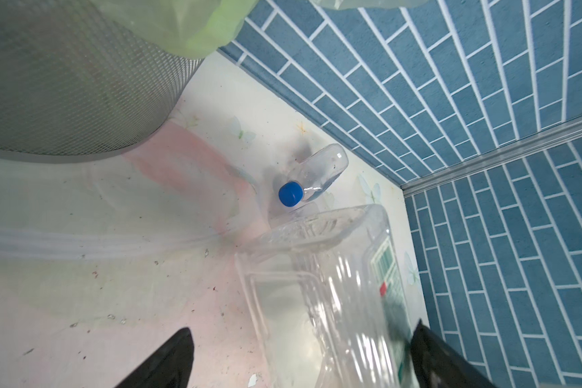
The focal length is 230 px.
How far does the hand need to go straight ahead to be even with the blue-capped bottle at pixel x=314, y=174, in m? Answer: 0.260 m
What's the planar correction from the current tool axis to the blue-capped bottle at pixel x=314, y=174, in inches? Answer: Right 1.0 in, down 1.0 in
